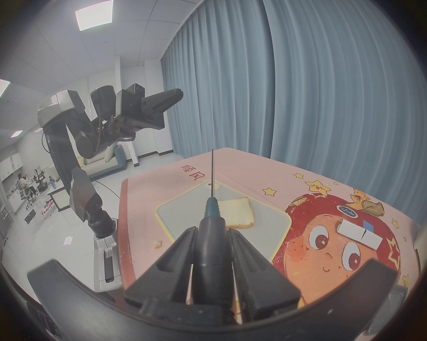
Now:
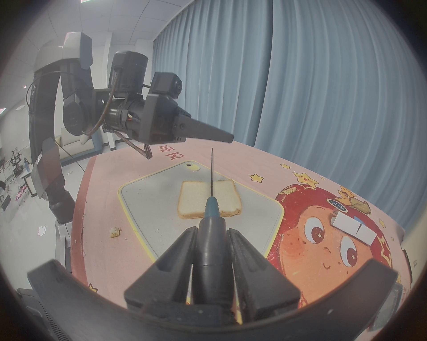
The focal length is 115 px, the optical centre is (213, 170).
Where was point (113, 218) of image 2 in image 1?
[154, 233]
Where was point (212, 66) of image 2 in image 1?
[220, 79]
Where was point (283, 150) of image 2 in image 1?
[300, 154]
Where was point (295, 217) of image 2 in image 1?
[302, 226]
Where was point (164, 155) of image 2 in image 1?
[187, 176]
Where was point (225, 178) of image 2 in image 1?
[241, 195]
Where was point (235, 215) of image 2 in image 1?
[249, 227]
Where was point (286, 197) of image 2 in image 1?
[295, 208]
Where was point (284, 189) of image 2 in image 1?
[295, 200]
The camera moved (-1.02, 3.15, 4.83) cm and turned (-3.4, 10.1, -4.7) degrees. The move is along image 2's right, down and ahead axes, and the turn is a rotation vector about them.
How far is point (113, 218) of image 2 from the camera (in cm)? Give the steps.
In image 1: (154, 233)
Lens distortion: too large to triangulate
Depth by eye ~ 13.3 cm
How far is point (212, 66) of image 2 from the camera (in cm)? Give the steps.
In image 1: (220, 79)
Lens distortion: too large to triangulate
Depth by eye ~ 98.1 cm
